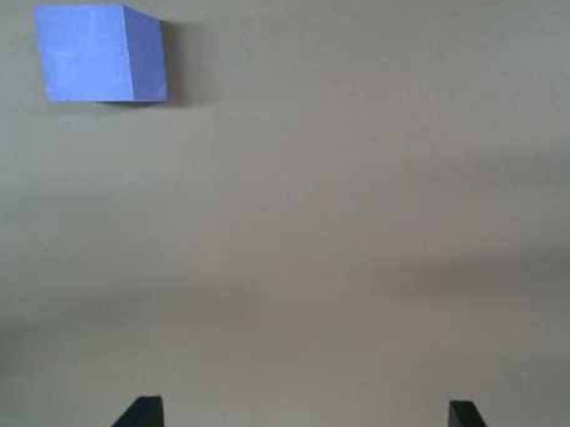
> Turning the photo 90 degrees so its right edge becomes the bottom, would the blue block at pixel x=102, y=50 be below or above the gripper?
above
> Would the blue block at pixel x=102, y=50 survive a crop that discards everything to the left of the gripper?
no
